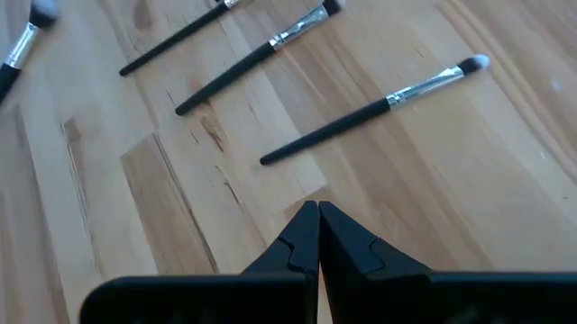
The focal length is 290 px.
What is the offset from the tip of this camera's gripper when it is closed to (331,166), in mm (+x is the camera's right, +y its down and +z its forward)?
(11, -16, 61)

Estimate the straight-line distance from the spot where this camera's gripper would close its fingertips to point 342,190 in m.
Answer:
0.059

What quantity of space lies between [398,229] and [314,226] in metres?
0.089

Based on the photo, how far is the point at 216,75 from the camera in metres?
0.206

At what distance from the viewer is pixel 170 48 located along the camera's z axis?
224mm

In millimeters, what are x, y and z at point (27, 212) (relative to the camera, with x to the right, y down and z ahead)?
(-228, 43, 246)

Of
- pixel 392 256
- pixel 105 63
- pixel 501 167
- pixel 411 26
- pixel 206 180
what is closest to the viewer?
pixel 392 256

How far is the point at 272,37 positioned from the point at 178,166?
11.1 centimetres

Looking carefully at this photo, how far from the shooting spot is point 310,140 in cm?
17.5

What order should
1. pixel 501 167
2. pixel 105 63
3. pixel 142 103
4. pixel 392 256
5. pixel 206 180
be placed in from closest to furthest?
pixel 392 256 → pixel 501 167 → pixel 206 180 → pixel 142 103 → pixel 105 63

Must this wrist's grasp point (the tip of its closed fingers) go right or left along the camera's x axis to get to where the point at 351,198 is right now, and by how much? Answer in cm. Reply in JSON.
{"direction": "right", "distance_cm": 2.1}

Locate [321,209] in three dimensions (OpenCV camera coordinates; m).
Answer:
(0.009, 0.015, 0.097)

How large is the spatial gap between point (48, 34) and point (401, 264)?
0.365 metres

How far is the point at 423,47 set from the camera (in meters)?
0.164

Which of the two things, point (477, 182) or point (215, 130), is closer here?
point (477, 182)

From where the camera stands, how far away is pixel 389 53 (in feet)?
0.556

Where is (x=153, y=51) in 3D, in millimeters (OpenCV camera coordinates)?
(-111, -87, 228)

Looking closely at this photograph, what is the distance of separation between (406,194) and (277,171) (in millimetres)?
75

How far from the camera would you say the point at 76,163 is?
23.7cm

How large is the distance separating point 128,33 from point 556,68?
292 millimetres

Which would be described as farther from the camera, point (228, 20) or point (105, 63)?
point (105, 63)

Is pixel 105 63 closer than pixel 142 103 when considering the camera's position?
No

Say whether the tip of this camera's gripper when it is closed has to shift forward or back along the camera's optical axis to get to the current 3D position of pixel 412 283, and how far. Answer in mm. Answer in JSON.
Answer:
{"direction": "back", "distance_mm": 68}

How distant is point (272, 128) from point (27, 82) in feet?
0.862

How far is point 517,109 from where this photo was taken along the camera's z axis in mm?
145

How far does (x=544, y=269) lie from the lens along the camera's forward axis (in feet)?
0.435

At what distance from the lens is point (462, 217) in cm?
14.6
